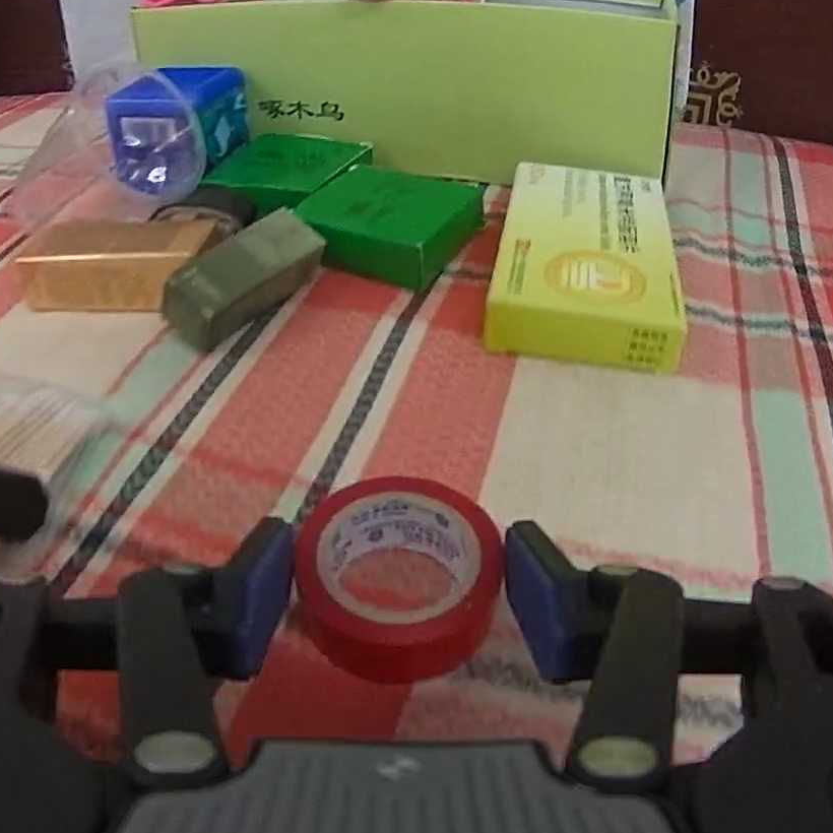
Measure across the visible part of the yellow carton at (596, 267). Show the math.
Actual span: about 6.6 cm
Edge pixels: (498, 255), (678, 278)
Apparent span = sqrt((678 - 498)^2 + (278 - 255)^2) = 181 px
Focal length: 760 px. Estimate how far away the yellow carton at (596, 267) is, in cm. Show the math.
Depth = focal length * actual span / apparent span = 760 * 6.6 / 181 = 27.7 cm
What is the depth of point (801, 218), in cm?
33.3
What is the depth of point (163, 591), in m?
0.09
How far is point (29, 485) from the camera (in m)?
0.17
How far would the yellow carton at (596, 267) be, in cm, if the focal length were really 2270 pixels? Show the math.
Depth = focal length * actual span / apparent span = 2270 * 6.6 / 181 = 82.8 cm
